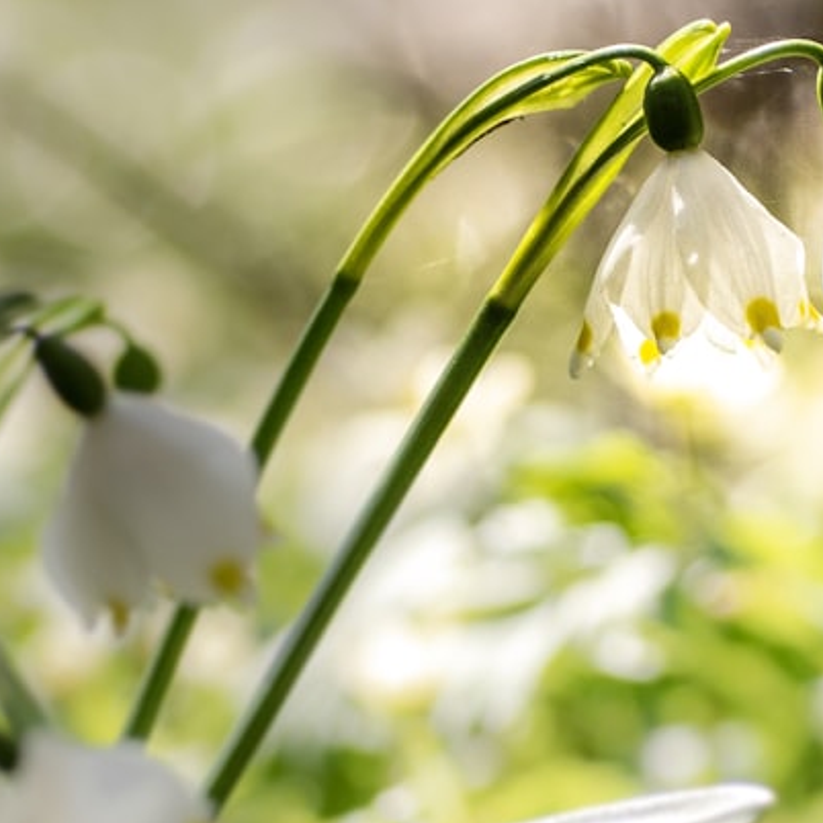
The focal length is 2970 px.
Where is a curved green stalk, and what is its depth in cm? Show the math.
Location: (475, 355)
Edge pixels: (205, 791), (703, 23)
Size in the image = sqrt((703 - 205)^2 + (791 - 23)^2) = 915 px
Real size ≈ 8.4 cm
Distance from the camera = focal length * real size / size in the image = 2970 * 8.4 / 915 = 27.3 cm
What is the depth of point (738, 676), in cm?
40.6
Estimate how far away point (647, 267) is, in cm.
27.2
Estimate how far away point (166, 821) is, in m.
0.24
